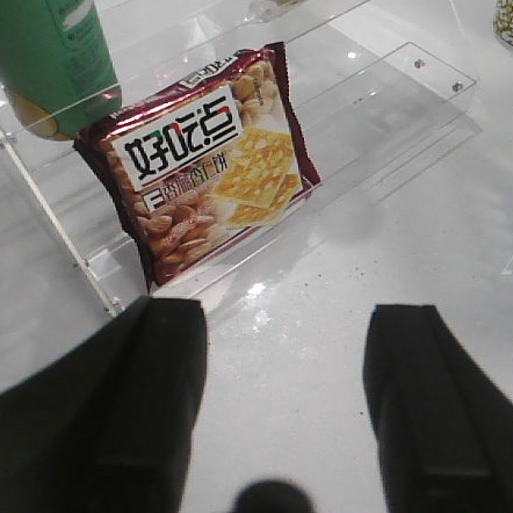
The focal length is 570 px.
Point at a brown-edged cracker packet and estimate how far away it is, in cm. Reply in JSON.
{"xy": [202, 164], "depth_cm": 35.8}
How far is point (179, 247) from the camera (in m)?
0.37
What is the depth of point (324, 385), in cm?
35.5
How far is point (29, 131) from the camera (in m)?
0.34
